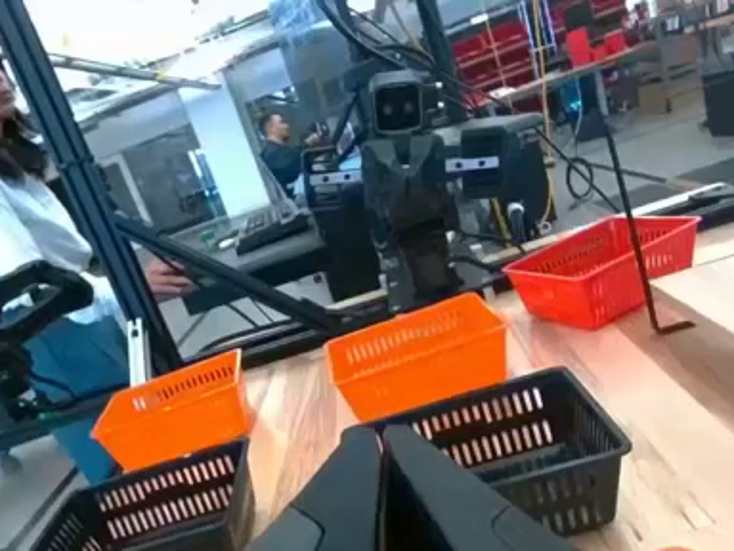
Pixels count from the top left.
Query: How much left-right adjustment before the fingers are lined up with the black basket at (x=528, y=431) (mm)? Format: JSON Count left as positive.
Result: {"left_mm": -126}
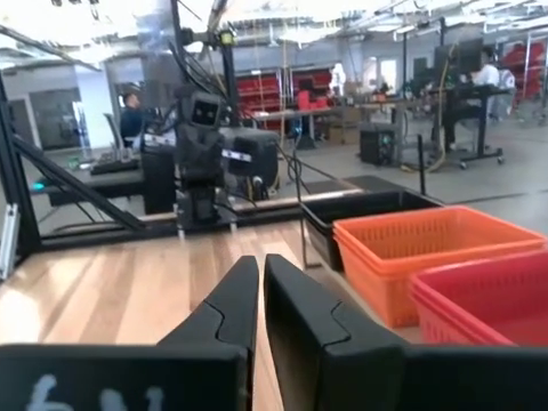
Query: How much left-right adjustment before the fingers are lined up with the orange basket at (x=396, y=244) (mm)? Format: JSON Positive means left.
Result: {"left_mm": -190}
